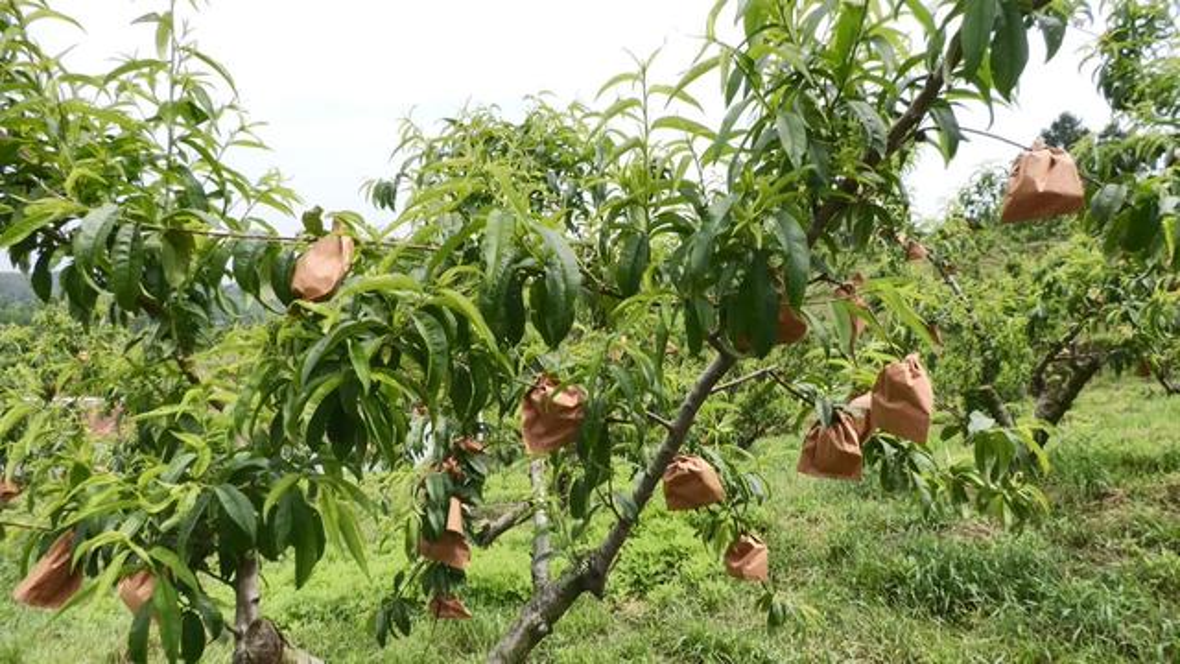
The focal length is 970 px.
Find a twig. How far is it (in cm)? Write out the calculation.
Location: (283, 238)
Endpoints: (146, 227), (434, 246)
Span in the image = sqrt((434 - 146)**2 + (246 - 227)**2) = 289 px
Real span ~ 41.8 cm
Distance = focal length * real span / span in the image = 970 * 41.8 / 289 = 140.3 cm
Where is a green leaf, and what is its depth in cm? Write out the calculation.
Location: (498, 268)
Endpoints: (496, 334), (502, 211)
Span in the image = sqrt((502 - 496)**2 + (334 - 211)**2) = 123 px
Real span ~ 15.7 cm
Distance = focal length * real span / span in the image = 970 * 15.7 / 123 = 123.8 cm
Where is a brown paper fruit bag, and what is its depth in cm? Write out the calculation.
Location: (904, 401)
Endpoints: (902, 360), (904, 438)
Span in the image = sqrt((904 - 902)**2 + (438 - 360)**2) = 78 px
Real span ~ 12.5 cm
Distance = focal length * real span / span in the image = 970 * 12.5 / 78 = 155.4 cm
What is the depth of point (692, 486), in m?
1.862
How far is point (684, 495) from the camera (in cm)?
187.4
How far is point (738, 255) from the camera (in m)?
1.355
